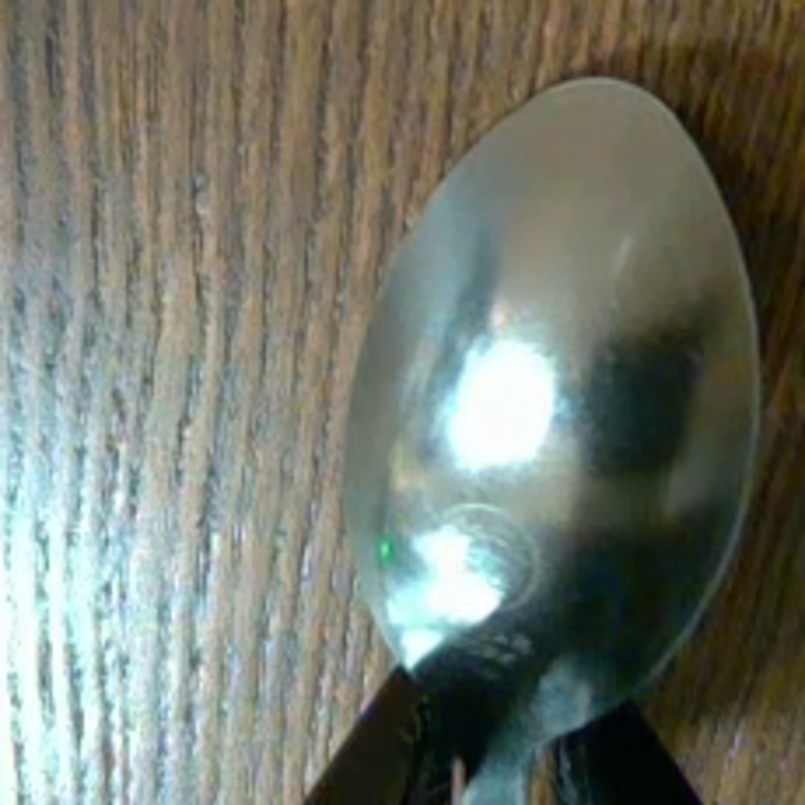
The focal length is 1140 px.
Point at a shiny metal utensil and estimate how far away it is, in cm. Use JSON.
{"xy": [551, 449], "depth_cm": 7.4}
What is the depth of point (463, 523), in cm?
7.6
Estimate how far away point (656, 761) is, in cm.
7.3
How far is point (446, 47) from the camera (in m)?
0.074
